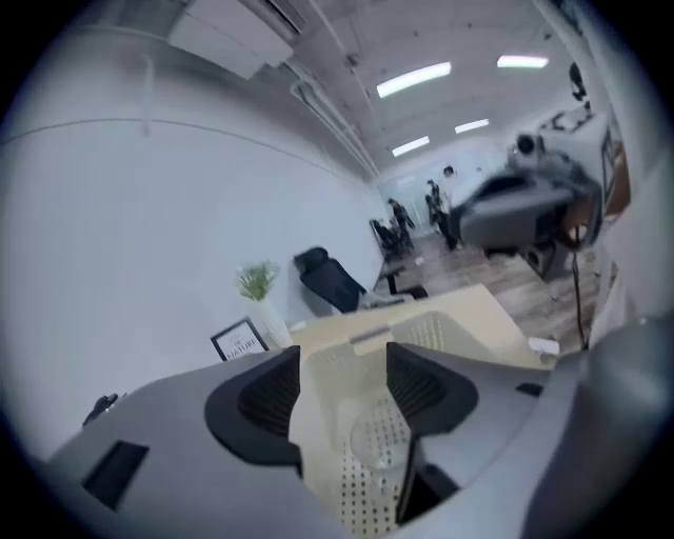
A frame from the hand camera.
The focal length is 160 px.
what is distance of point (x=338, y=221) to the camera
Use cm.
217.0 cm
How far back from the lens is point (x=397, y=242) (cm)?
374.4 cm
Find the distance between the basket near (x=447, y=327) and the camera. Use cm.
19.8 cm
